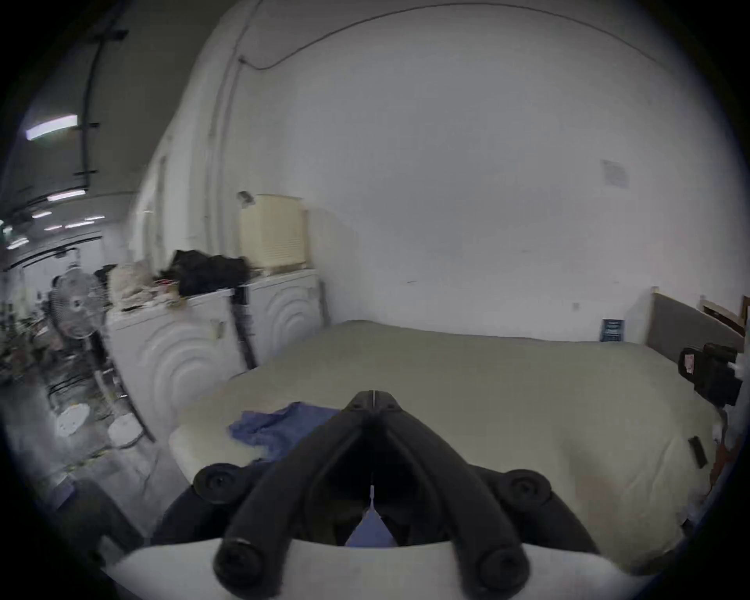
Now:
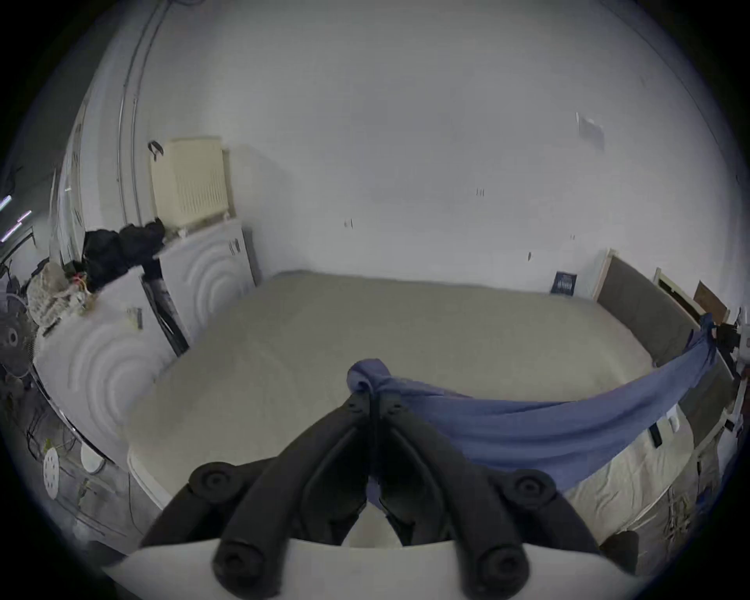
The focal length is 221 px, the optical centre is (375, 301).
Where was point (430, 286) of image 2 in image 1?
[483, 339]
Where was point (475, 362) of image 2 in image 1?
[519, 397]
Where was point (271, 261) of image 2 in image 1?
[341, 311]
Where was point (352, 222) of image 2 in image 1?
[414, 280]
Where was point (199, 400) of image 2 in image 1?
[264, 404]
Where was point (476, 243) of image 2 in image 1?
[525, 298]
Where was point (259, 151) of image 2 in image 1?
[335, 214]
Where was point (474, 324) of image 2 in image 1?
[521, 369]
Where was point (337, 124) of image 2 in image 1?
[401, 195]
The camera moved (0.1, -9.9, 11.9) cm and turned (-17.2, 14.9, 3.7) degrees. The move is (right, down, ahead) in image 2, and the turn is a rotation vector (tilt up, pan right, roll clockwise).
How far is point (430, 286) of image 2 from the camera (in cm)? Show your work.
In image 1: (483, 339)
Lens distortion: too large to triangulate
Depth ≈ 106.0 cm
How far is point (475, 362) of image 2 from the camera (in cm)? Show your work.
In image 1: (519, 397)
Lens distortion: too large to triangulate
Depth ≈ 61.7 cm
